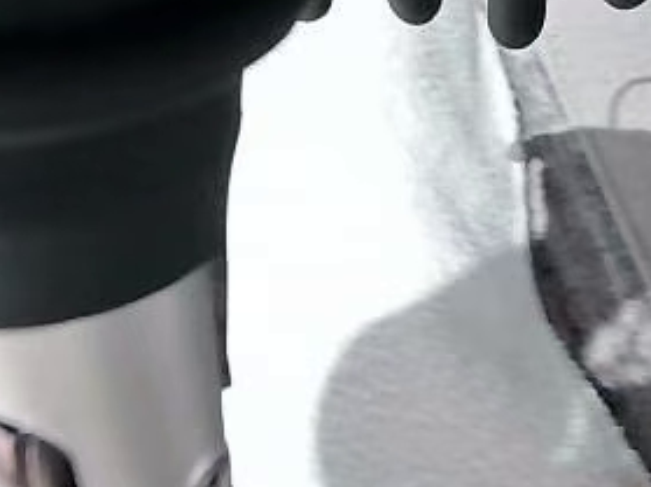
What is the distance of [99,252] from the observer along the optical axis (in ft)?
0.27

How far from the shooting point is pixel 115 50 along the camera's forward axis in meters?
0.07

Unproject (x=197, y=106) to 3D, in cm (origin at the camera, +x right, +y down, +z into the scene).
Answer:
(-1.3, -1.5, 8.0)

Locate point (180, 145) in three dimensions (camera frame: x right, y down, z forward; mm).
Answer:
(-15, -11, 81)

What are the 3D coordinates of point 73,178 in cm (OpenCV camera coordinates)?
(-2.4, -0.7, 7.6)

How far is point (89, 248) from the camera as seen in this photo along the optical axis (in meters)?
0.08

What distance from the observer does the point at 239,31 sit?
3.04 inches

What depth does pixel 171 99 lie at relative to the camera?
76mm

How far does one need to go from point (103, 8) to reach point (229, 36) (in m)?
0.01

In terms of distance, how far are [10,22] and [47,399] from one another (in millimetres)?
54

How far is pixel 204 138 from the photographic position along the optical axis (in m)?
0.08

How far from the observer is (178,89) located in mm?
76

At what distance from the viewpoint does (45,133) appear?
0.233 feet

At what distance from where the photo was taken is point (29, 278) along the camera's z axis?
8.2 centimetres
